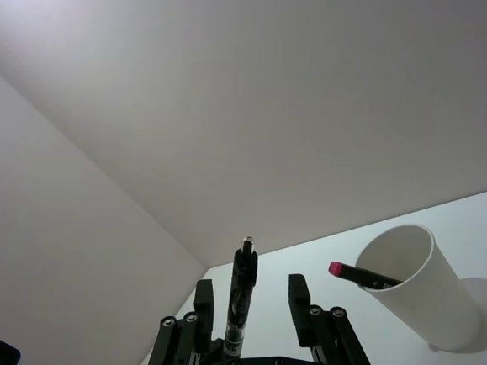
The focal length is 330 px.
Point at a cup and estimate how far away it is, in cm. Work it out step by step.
Pixel: (431, 300)
Edges: (390, 310), (453, 271)
Size in the image = √((453 − 390)² + (310 − 271)²) = 74 px
True size ≈ 6.9 cm
Distance from the camera = focal length × true size ÷ size in the image = 330 × 6.9 ÷ 74 = 30.8 cm
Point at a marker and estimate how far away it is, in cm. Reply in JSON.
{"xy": [365, 277], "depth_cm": 32.5}
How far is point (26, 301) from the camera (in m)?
0.772
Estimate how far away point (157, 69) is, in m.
0.610
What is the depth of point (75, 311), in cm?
82.2
